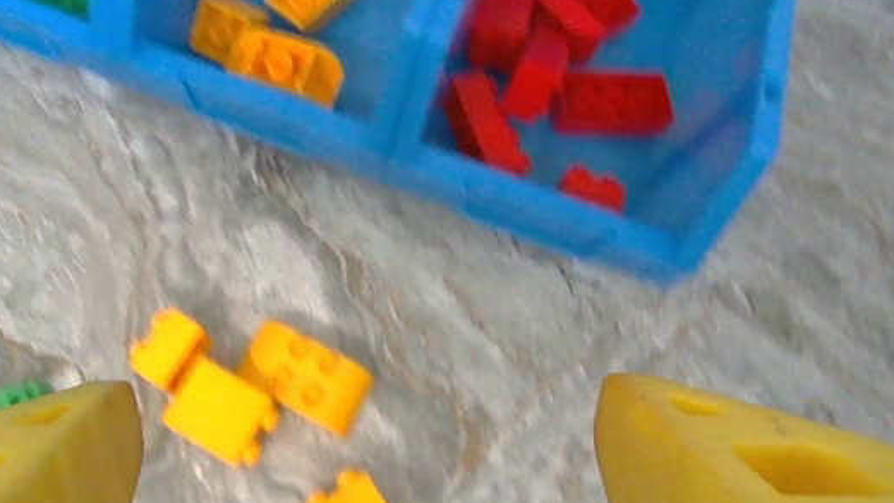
(1) If a hand at the photo's centre retreats from the orange-yellow brick at pixel (294, 62), does it go right or left?
Solution: right
(2) In an unaltered print of this photo, which half, left or right, should you tell a friend to check for the orange-yellow brick at pixel (294, 62)?
Solution: left
